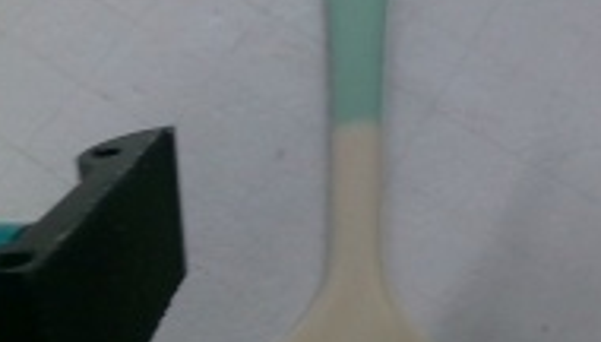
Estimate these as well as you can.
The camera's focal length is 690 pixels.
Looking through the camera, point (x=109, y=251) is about 8 centimeters away.
